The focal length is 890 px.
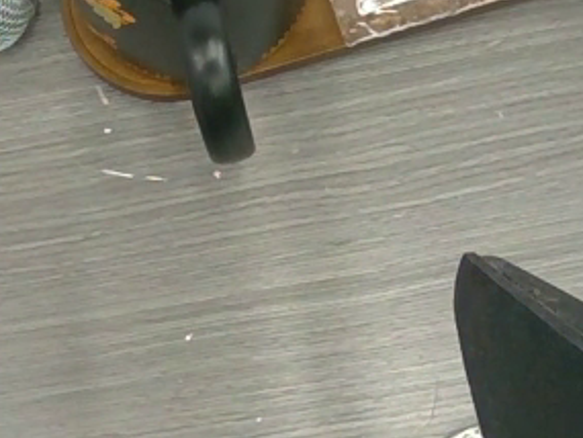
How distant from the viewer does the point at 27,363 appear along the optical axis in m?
0.38

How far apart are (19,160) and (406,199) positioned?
177 mm

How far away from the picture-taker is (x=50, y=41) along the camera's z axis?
412mm

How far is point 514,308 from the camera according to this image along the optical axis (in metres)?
0.12

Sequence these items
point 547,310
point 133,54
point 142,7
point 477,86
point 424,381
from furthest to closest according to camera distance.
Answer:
1. point 477,86
2. point 424,381
3. point 133,54
4. point 142,7
5. point 547,310

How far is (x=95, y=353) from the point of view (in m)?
0.38

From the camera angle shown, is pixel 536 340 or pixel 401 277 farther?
pixel 401 277

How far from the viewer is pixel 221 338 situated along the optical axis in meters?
0.38

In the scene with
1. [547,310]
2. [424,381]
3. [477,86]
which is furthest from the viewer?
[477,86]

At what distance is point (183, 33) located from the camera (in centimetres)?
27.8

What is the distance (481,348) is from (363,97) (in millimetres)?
274

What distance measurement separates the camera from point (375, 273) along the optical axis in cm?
38.8

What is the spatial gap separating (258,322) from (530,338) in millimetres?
271

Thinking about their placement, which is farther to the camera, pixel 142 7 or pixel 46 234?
pixel 46 234

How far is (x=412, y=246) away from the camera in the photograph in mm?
390

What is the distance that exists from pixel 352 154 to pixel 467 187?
0.169ft

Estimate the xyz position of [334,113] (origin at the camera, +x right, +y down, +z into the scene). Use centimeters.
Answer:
(1.9, -4.8, 40.2)

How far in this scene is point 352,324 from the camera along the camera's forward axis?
1.259ft

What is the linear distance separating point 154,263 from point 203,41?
143 mm

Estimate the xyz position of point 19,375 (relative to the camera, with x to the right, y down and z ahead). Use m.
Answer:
(-0.119, 0.068, 0.382)

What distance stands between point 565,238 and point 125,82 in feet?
0.66

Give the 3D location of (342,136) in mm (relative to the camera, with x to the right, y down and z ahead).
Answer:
(22, -38, 400)

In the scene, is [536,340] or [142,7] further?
[142,7]
